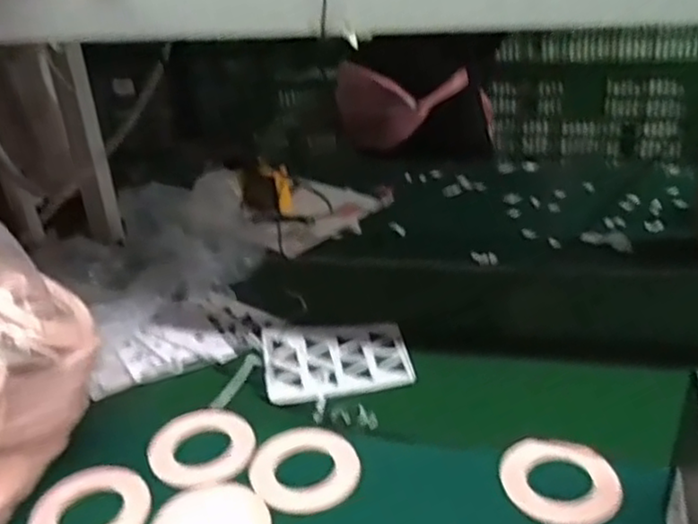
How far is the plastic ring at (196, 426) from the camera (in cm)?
68.9
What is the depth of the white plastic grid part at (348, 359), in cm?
83.4
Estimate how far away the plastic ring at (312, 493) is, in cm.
66.1
